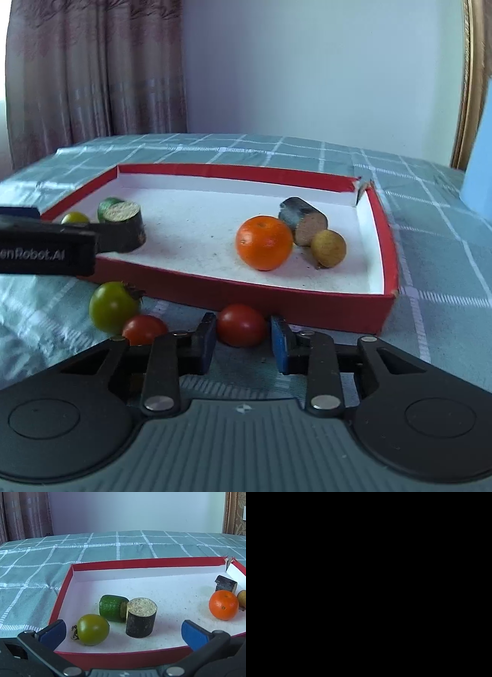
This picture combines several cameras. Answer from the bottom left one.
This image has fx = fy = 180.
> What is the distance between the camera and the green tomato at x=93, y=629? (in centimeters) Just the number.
17.3
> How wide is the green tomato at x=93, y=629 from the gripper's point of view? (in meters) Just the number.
0.035
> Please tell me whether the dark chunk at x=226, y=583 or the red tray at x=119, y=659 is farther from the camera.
dark chunk
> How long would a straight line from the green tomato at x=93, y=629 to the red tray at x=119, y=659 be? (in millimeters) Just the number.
45
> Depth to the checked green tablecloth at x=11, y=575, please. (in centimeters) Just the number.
33.4
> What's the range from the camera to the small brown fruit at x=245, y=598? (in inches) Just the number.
8.7
